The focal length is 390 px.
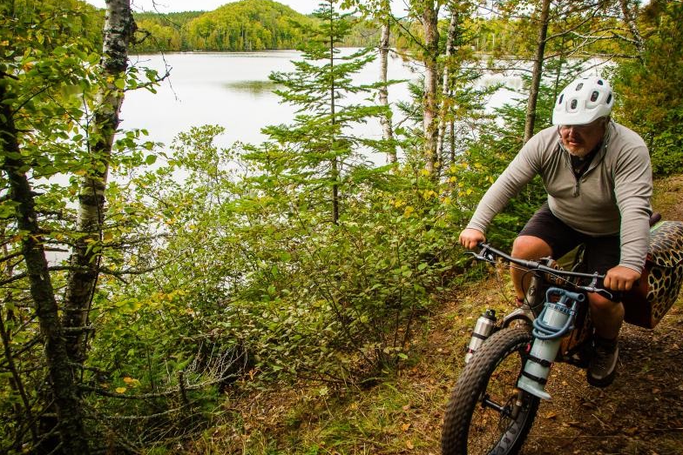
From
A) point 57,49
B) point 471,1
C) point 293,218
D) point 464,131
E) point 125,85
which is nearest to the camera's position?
point 57,49

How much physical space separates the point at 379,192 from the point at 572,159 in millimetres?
3948

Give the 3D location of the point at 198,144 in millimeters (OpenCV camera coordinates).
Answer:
(-5564, -3206, 15114)

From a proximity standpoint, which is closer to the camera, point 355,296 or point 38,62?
point 38,62

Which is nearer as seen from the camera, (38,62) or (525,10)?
(38,62)

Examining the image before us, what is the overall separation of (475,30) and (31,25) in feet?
36.2

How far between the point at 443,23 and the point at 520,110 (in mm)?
3135

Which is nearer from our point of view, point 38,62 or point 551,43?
point 38,62

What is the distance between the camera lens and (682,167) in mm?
10628

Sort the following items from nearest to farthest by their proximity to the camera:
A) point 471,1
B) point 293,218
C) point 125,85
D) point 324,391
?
1. point 125,85
2. point 324,391
3. point 293,218
4. point 471,1

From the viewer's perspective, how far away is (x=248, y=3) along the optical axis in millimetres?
62860

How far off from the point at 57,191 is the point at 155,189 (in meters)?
8.59

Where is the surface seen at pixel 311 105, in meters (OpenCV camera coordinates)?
(-0.57, -2.28, 7.33)

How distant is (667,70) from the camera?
10.0m

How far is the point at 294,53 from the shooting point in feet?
213

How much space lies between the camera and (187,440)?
4.38 metres

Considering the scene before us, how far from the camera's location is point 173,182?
12.5 meters

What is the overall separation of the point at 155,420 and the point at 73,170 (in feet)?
11.4

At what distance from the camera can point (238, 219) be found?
8772mm

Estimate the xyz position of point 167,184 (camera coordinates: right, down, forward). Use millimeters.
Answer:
(-5612, -1375, 12552)

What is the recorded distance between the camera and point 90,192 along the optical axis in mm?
4121

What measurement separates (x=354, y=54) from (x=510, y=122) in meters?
5.54

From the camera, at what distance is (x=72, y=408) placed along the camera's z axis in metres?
3.44
